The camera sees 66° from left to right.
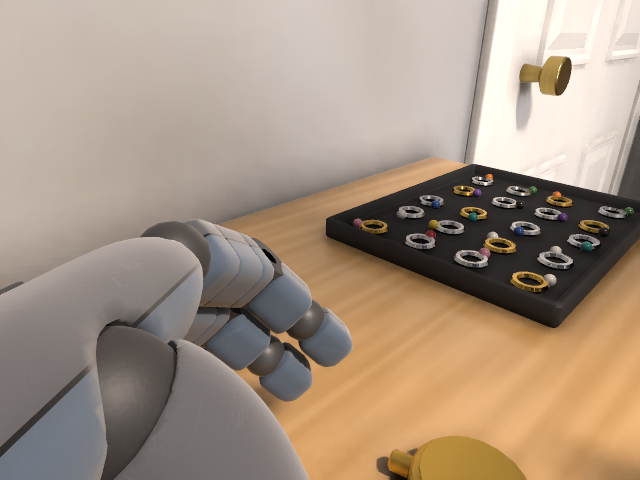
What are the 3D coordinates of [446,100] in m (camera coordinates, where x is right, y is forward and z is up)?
(0.158, 0.616, 0.175)

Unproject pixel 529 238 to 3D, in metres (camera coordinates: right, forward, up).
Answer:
(0.164, 0.384, 0.001)

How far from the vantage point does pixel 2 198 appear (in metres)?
0.288

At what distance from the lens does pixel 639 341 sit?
10.65 inches

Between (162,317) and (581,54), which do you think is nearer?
(162,317)

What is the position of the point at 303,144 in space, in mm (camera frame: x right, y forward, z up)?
(-15, 455, 88)

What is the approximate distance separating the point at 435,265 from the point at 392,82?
0.274 meters

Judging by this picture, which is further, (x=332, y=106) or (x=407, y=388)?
(x=332, y=106)

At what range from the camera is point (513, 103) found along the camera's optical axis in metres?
0.744

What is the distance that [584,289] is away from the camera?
30.0cm

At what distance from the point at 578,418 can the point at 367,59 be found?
377mm

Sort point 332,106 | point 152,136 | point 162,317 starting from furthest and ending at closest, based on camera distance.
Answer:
point 332,106 → point 152,136 → point 162,317

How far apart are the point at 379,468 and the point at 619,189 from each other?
162.2 cm

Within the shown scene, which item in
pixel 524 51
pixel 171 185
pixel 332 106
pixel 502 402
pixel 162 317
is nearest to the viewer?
pixel 162 317

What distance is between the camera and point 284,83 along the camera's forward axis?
41.6 centimetres

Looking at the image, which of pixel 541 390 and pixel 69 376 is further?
pixel 541 390

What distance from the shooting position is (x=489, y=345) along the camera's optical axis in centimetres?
26.4

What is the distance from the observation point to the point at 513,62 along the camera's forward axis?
2.302 feet

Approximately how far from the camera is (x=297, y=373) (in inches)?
6.58

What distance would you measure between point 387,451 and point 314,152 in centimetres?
32.2

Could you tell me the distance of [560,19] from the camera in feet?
2.500

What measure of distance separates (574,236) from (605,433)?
20.4 centimetres

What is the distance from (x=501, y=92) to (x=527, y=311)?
0.483m
